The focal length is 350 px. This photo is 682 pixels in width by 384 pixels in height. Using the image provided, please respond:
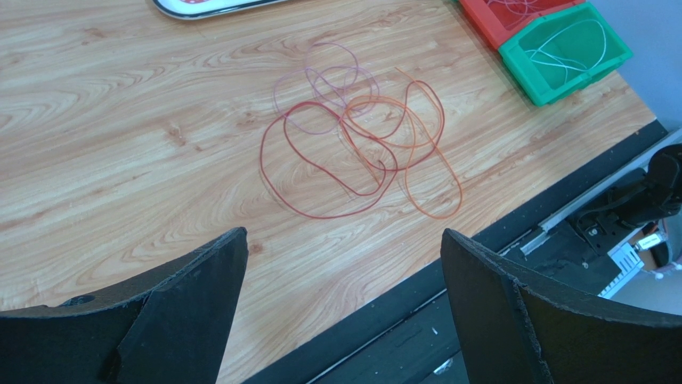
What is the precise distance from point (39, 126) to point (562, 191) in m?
0.70

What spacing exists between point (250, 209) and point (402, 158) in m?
0.22

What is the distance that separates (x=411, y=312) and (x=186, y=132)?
1.143ft

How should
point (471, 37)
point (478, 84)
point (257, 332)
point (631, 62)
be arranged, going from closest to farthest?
1. point (257, 332)
2. point (478, 84)
3. point (471, 37)
4. point (631, 62)

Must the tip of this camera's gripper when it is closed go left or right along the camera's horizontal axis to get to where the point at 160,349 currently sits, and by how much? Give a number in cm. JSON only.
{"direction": "left", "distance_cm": 4.2}

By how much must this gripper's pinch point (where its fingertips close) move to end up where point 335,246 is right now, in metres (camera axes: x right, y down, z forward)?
(-0.011, 0.043, 0.265)

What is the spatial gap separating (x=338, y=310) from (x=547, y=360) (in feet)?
1.10

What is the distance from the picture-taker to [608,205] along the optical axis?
20.07 inches

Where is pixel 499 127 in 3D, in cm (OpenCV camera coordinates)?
(24.2, -10.6, 54.4)

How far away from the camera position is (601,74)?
0.56 m

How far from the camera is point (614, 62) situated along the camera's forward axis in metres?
0.54

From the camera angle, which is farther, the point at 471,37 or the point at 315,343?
the point at 471,37

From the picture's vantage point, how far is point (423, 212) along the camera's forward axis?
0.46 meters

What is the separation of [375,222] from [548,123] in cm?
36.3

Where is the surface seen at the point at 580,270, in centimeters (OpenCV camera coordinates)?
(32.5, 10.4, 47.4)

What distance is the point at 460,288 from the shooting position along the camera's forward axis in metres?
0.12

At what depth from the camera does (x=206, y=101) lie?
0.44 metres

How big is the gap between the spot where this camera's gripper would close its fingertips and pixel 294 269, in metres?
0.26

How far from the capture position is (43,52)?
41.6 cm

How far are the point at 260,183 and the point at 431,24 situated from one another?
412 mm

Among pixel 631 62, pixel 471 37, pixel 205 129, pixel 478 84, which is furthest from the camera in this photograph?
pixel 631 62

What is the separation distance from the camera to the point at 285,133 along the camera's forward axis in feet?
1.49

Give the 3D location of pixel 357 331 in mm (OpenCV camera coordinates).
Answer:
(13, 153, 387)

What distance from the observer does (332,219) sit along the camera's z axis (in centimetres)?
42.6

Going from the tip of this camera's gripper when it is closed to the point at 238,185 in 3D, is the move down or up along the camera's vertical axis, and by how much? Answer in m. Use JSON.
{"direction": "up", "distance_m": 0.030}

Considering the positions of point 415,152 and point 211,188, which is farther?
point 415,152

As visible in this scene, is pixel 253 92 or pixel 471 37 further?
pixel 471 37
